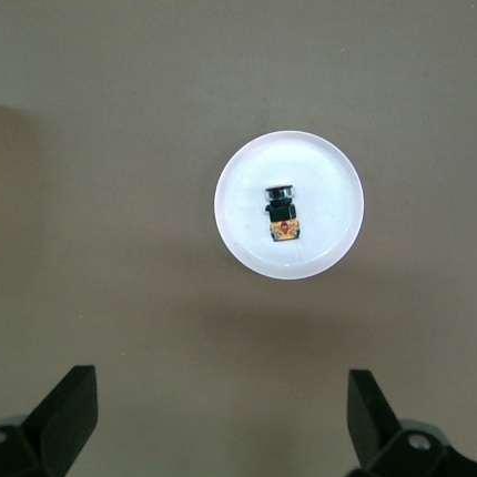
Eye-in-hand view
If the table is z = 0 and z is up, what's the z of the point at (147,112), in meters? approximately 0.000 metres
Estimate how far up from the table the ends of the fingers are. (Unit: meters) approximately 0.399 metres
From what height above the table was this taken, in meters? approximately 0.552 metres
